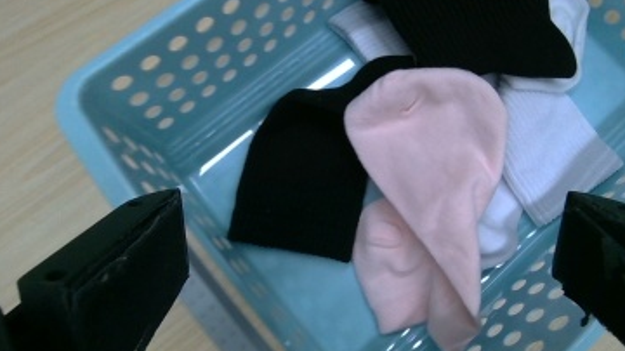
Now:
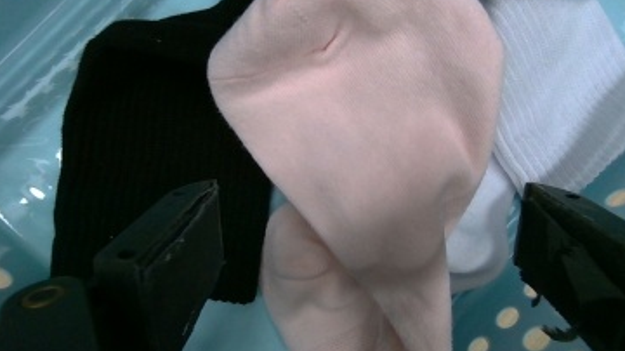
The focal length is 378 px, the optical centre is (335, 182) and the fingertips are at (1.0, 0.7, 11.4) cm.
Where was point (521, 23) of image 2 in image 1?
[521, 105]
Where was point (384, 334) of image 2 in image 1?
[437, 282]
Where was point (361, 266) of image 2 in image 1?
[426, 231]
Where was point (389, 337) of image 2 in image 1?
[441, 282]
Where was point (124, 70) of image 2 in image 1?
[294, 114]
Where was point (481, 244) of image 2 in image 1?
[499, 235]
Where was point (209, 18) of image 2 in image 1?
[341, 91]
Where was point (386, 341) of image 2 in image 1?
[438, 286]
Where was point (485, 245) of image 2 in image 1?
[502, 237]
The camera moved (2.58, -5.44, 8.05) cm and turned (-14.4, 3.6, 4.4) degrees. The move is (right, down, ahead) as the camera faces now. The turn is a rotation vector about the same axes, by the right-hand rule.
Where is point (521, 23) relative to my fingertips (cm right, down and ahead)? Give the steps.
In image 1: (521, 105)
Lens distortion: small
Without the rotation = (521, 105) rotated by (14.4, -3.6, -4.4) degrees = (497, -12)
Shift in y = -12 - 23 = -35 px
Pixels from centre = -12 - 182 = -194 px
Depth = (focal length · move down - pixels from centre · move ahead) / shift = (378 · (-5.44) - (-194) · 8.05) / (-35) = (-2056.32 - (-1561.7)) / (-35) = -494.62 / (-35) = 14.1 cm
Right of the camera = (x - centre x) · depth / focal length = (521 - 335) · 14.1 / 378 = 6.9 cm
Down from the camera = (y - centre y) · depth / focal length = (23 - 182) · 14.1 / 378 = -5.9 cm
Offset = (right, down, depth) - fingertips = (6.9, -5.9, 14.1) - (1.0, 0.7, 11.4) = (5.9, -6.6, 2.7) cm
Between the fingers? no
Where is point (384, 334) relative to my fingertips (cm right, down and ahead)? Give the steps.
In image 1: (437, 282)
Lens distortion: small
Without the rotation = (437, 282) rotated by (14.4, -3.6, -4.4) degrees = (413, 177)
Shift in y = 177 - 334 = -157 px
Pixels from centre = 177 - 182 = -5 px
Depth = (focal length · move down - pixels from centre · move ahead) / shift = (378 · (-5.44) - (-5) · 8.05) / (-157) = (-2056.32 - (-40.25)) / (-157) = -2016.07 / (-157) = 12.8 cm
Right of the camera = (x - centre x) · depth / focal length = (384 - 335) · 12.8 / 378 = 1.7 cm
Down from the camera = (y - centre y) · depth / focal length = (334 - 182) · 12.8 / 378 = 5.1 cm
Offset = (right, down, depth) - fingertips = (1.7, 5.1, 12.8) - (1.0, 0.7, 11.4) = (0.7, 4.4, 1.4) cm
Between the fingers? no
